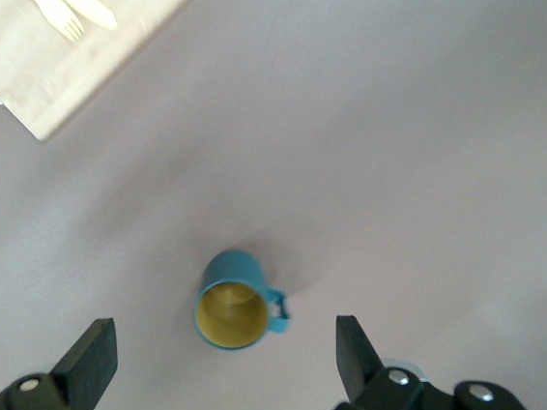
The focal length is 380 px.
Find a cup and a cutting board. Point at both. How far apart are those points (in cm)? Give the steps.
Cup: at (234, 312), depth ≈ 44.2 cm
Cutting board: at (43, 75), depth ≈ 41.8 cm
Gap across the image ≈ 34.8 cm
Depth gap = 44.2 − 41.8 = 2.4 cm
Distance = √(gap across the image² + depth gap²) = √(34.8² + 2.4²) = 34.9 cm
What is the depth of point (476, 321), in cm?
48.9
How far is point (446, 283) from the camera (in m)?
0.481
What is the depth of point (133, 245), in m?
0.469
